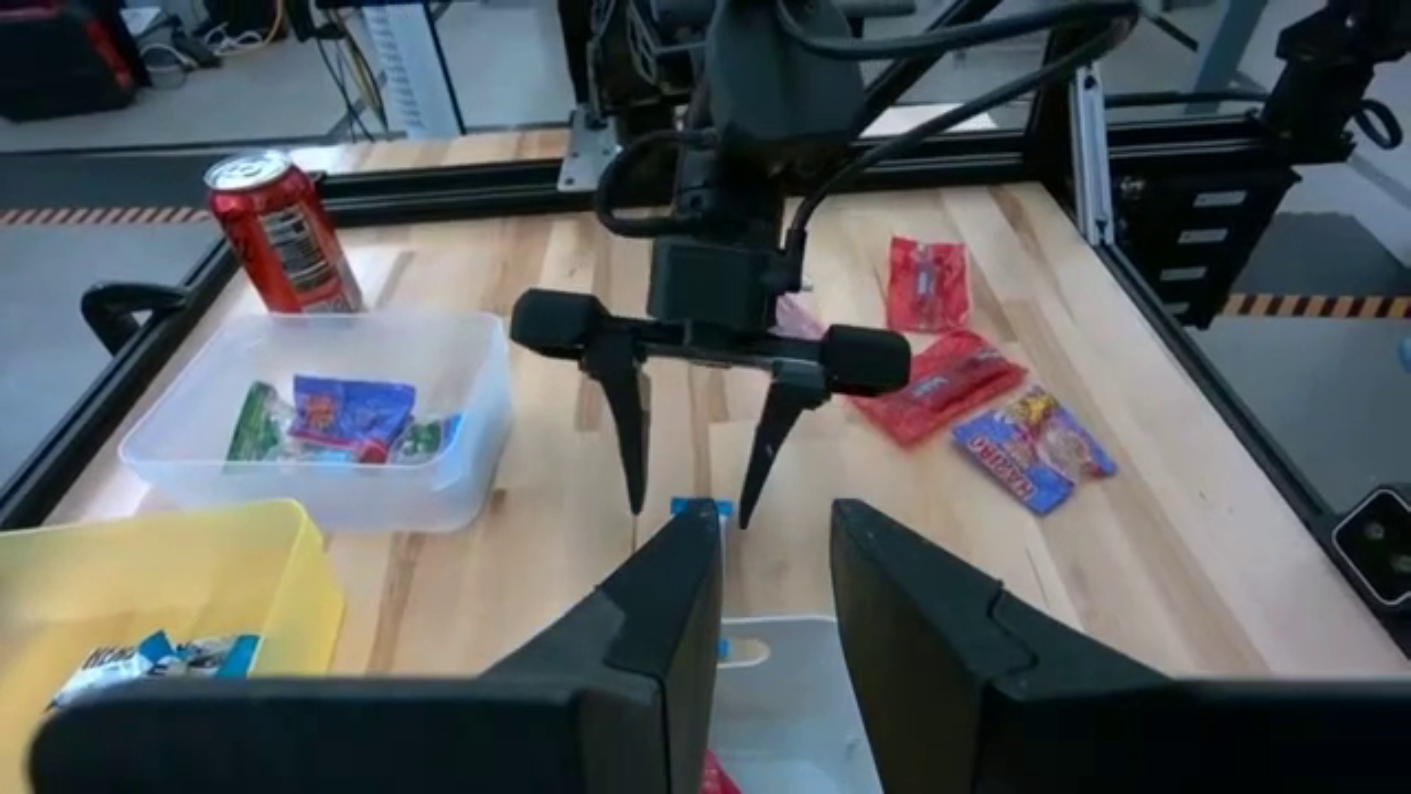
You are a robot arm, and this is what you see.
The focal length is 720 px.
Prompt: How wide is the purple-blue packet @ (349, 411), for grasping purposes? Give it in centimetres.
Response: Around 4.2 centimeters

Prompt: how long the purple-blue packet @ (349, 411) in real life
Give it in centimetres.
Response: Around 7.0 centimeters

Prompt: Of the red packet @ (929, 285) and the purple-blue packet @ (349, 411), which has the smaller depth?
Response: The purple-blue packet

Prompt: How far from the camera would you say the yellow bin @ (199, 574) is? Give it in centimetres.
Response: Around 36.8 centimeters

